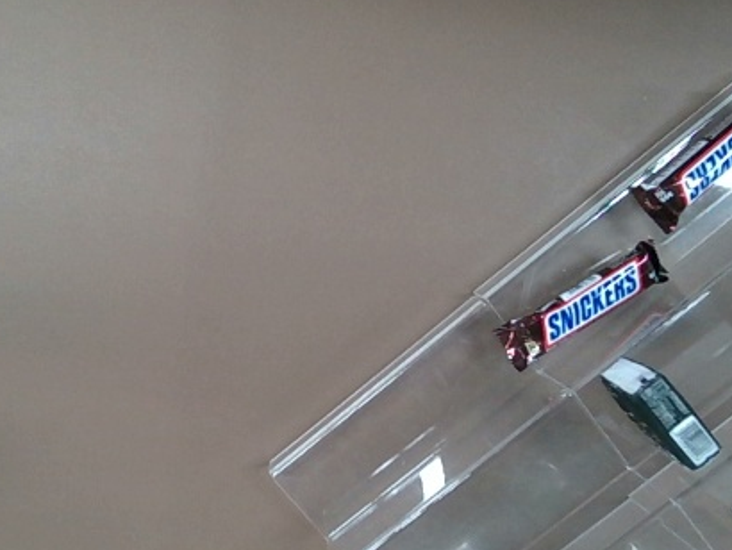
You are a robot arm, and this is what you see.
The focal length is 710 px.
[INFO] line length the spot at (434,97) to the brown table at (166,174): 22.7 cm
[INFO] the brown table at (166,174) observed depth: 58.0 cm
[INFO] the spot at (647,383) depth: 48.4 cm
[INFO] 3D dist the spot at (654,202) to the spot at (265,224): 29.9 cm
